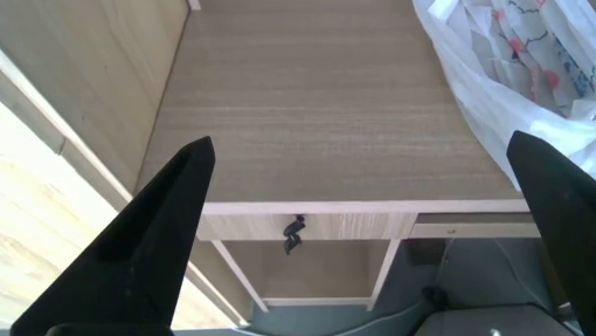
real distance the point at (517, 7) to the point at (381, 35)	18.7 centimeters
the point at (41, 7) distance to camera	28.6 centimeters
closer to viewer the point at (503, 255) vs the point at (378, 103)	the point at (378, 103)
depth diff the point at (224, 262) - the point at (381, 35)	22.3 centimeters
